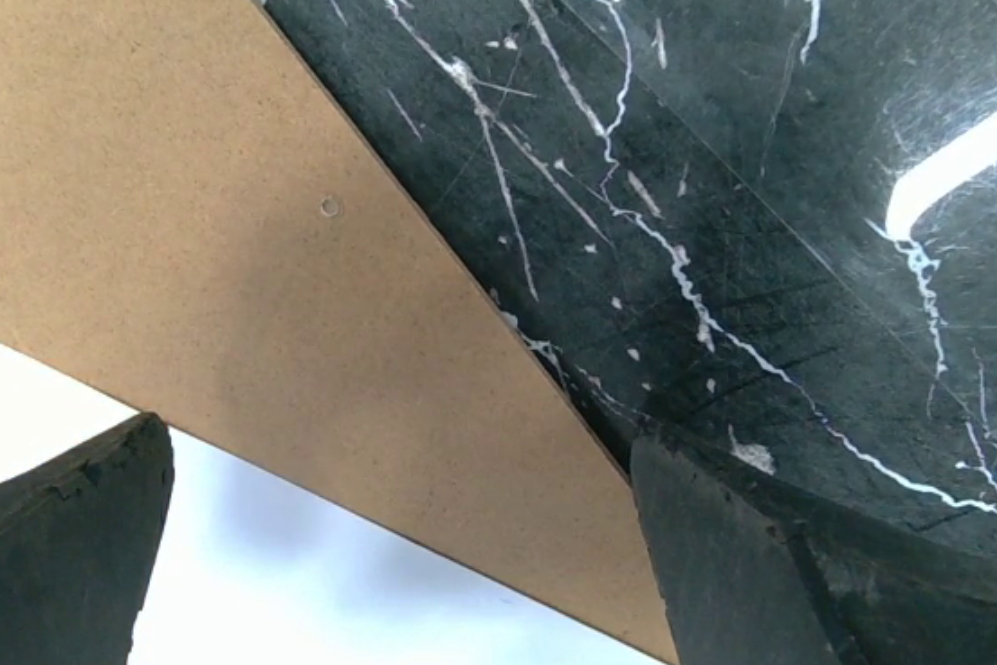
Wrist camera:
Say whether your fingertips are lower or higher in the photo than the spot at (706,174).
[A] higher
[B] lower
B
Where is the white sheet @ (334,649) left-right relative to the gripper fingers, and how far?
Left: 1.8 cm.
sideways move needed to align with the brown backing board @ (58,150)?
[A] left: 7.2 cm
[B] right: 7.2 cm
A
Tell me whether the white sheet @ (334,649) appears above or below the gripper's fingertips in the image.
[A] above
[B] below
B
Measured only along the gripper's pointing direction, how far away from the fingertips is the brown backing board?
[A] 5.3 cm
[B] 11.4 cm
A
